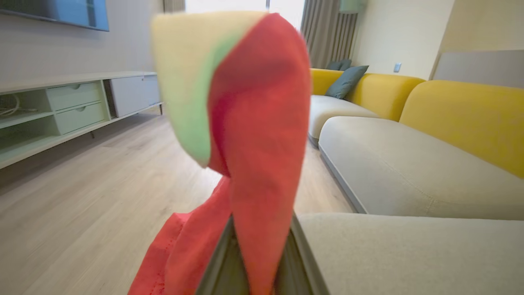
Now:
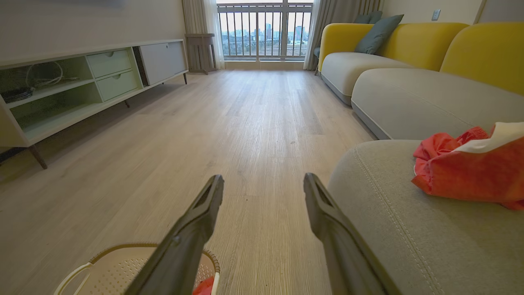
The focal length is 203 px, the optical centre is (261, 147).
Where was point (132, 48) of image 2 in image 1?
[103, 81]
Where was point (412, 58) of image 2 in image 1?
[375, 106]
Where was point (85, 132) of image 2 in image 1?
[38, 165]
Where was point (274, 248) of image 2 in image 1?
out of view
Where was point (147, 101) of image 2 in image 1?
[115, 132]
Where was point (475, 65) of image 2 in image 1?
[428, 119]
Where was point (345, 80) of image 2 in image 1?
[313, 124]
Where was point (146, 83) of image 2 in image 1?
[115, 115]
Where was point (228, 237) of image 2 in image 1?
out of view
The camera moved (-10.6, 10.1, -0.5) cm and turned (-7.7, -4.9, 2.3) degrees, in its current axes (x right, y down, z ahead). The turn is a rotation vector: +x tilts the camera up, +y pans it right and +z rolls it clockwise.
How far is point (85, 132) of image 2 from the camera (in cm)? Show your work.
Match in image 1: (38, 165)
Lens distortion: too large to triangulate
Depth by eye ≈ 141.1 cm
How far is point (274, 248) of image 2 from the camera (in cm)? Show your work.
Match in image 1: out of view, so can't triangulate
Depth by eye ≈ 62.4 cm
